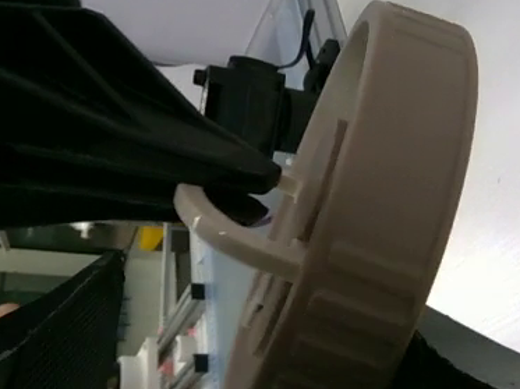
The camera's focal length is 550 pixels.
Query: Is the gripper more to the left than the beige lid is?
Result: yes
